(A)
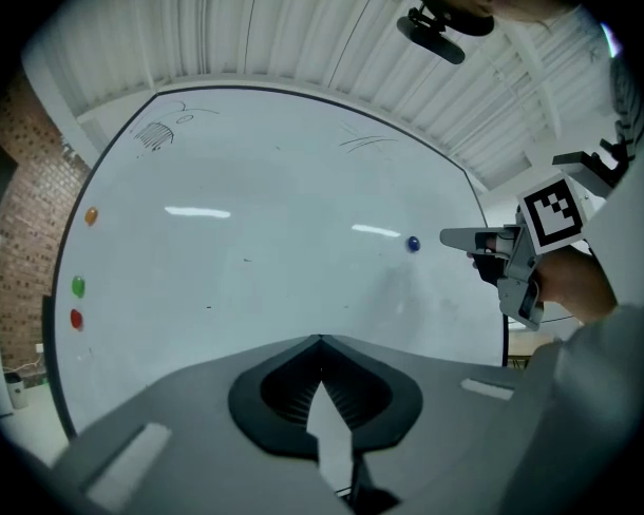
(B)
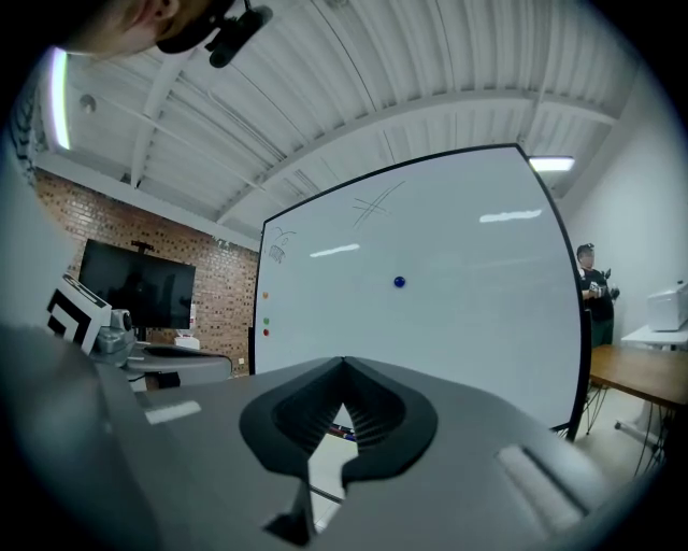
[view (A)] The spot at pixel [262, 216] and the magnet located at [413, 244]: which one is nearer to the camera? The spot at pixel [262, 216].
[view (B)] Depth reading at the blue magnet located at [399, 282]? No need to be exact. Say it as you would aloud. Forty-five centimetres.
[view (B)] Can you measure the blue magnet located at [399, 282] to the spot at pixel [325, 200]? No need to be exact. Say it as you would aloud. Forty-seven centimetres.
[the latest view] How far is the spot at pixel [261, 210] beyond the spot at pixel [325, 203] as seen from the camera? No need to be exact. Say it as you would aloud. One hundred ninety-two centimetres.
